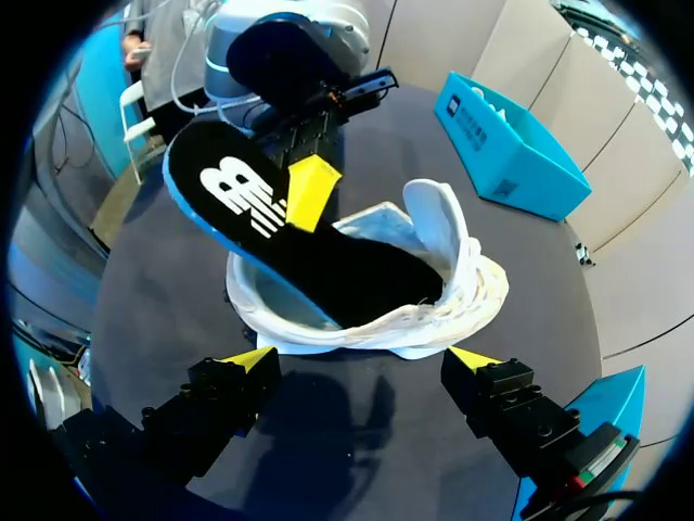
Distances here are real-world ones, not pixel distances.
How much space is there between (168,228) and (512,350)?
0.513 meters

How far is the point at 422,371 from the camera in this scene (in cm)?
22.3

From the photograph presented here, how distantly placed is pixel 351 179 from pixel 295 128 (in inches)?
7.69

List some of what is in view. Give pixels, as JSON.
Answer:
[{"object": "shoe", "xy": [454, 299]}]

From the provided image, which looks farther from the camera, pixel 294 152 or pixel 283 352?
pixel 283 352

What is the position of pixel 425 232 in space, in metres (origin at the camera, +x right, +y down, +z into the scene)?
(0.045, -0.024, 0.157)

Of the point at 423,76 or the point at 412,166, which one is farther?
the point at 423,76

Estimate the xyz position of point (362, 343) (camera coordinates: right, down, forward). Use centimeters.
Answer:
(0.0, 5.3, 15.4)

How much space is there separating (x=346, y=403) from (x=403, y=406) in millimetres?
60

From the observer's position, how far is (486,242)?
1.056 ft

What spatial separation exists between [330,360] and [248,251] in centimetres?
16.1

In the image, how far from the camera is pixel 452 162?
15.87 inches

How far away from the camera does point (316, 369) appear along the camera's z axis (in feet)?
0.681

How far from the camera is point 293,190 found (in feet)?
0.373

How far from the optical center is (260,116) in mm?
153

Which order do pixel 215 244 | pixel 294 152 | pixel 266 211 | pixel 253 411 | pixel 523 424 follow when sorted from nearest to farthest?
pixel 523 424 < pixel 253 411 < pixel 266 211 < pixel 294 152 < pixel 215 244

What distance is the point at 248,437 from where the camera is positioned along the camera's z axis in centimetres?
16.1

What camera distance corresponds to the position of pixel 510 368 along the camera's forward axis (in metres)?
0.067
